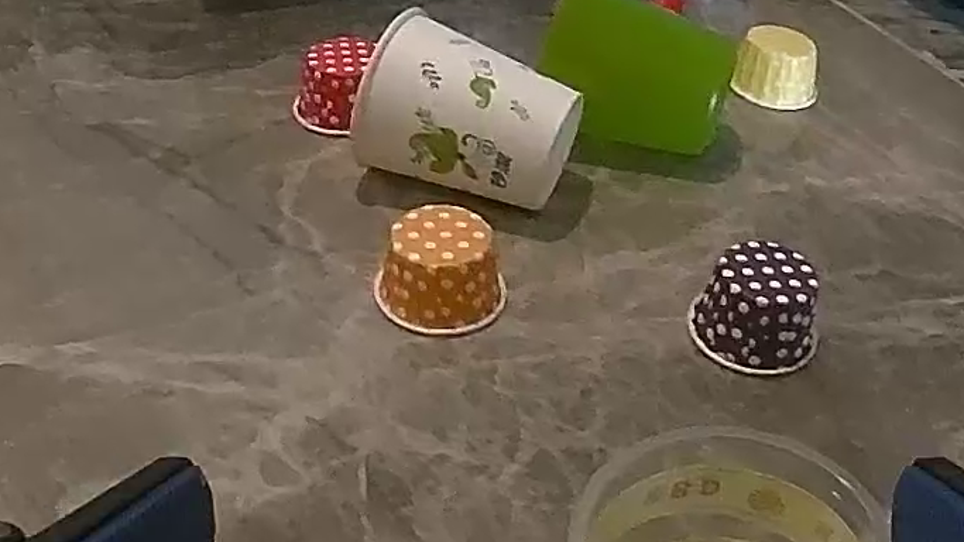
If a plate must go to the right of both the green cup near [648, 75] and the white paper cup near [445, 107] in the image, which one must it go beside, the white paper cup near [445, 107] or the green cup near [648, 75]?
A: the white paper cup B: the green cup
B

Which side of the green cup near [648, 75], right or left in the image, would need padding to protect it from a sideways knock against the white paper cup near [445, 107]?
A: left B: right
A

